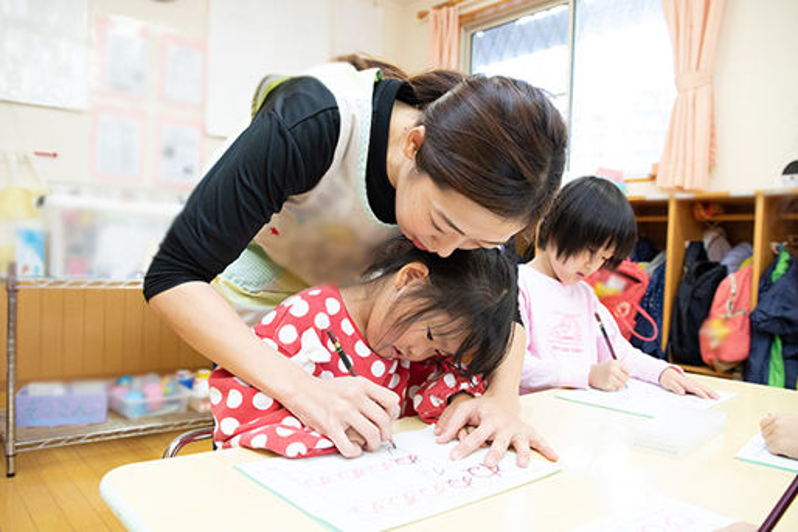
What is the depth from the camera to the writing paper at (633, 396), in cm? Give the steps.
Opposite edges: (556, 396), (734, 395)
Actual size across the view: about 28.0 cm
Size in pixels = sqrt((734 - 556)^2 + (396 - 395)^2) = 178 px
Focal length: about 570 px
Distance from the camera = focal length * actual size / size in pixels = 570 * 28.0 / 178 = 89.7 cm
